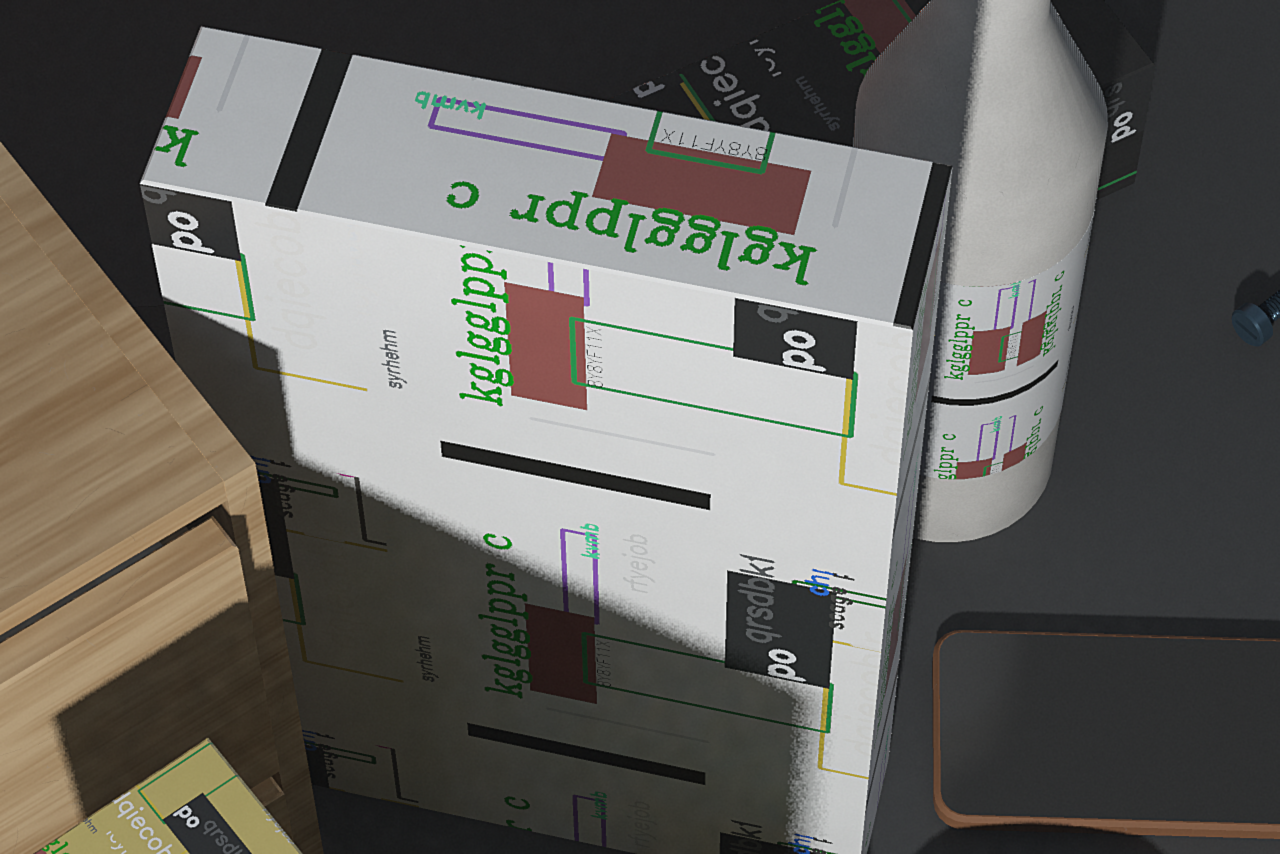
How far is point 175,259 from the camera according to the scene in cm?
95.3

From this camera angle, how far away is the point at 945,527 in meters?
1.235

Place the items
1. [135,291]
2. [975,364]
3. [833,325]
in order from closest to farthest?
[833,325], [975,364], [135,291]

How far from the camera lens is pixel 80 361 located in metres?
0.948

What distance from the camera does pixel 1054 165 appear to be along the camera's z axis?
3.556ft

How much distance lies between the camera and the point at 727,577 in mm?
1021

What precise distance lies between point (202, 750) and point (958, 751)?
1.195 ft

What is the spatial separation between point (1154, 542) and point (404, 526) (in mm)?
315

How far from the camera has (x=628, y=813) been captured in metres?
1.157

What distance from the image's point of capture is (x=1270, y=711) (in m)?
1.198

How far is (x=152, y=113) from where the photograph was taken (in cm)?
134.5

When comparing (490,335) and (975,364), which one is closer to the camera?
(490,335)

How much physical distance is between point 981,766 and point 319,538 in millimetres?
253

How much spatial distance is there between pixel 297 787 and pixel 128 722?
12.2cm

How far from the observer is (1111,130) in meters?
1.286

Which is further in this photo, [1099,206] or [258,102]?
[1099,206]

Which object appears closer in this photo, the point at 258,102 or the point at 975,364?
the point at 258,102

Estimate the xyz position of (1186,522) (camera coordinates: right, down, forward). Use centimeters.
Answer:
(18.6, 3.2, 124.7)

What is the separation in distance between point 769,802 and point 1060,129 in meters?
0.225

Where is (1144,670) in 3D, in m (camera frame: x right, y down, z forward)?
(0.166, 0.080, 1.206)

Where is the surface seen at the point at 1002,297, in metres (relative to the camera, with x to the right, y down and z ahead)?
(0.111, -0.040, 1.123)

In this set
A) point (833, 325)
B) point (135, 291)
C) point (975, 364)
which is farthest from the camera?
point (135, 291)

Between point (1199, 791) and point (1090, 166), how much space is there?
0.716ft
